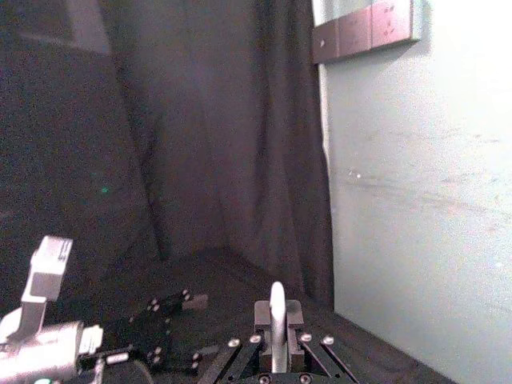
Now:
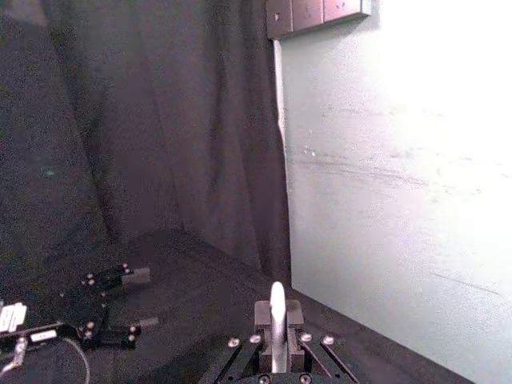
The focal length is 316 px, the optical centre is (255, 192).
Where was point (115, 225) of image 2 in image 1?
[166, 243]
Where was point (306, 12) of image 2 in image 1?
[353, 38]
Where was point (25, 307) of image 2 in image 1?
[101, 330]
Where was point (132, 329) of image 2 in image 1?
[195, 356]
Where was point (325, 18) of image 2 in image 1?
[372, 44]
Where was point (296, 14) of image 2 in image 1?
[343, 40]
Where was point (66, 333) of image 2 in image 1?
[137, 356]
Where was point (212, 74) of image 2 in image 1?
[259, 99]
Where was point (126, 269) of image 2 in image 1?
[185, 295]
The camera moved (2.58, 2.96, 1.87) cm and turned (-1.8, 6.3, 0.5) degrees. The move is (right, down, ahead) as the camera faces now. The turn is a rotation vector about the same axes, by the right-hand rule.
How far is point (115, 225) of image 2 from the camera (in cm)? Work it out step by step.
Same point in image 1: (166, 243)
Lens distortion: small
With the camera's turn undone = (166, 243) rotated by (1.8, -6.3, -0.5) degrees = (128, 236)
Shift in x = 128 - 115 = 13 px
Pixels from centre = 128 - 255 = -127 px
Depth = (focal length · move right - pixels from centre · move ahead) / shift = (316 · 2.58 - (-127) · 1.87) / 13 = (815.28 - (-237.49)) / 13 = 1052.77 / 13 = 81.0 cm
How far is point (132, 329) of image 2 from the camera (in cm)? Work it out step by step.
Same point in image 1: (195, 356)
Lens distortion: small
With the camera's turn undone = (195, 356) rotated by (1.8, -6.3, -0.5) degrees = (161, 348)
Shift in x = 161 - 132 = 29 px
Pixels from centre = 161 - 255 = -94 px
Depth = (focal length · move right - pixels from centre · move ahead) / shift = (316 · 2.58 - (-94) · 1.87) / 29 = (815.28 - (-175.78)) / 29 = 991.06 / 29 = 34.2 cm
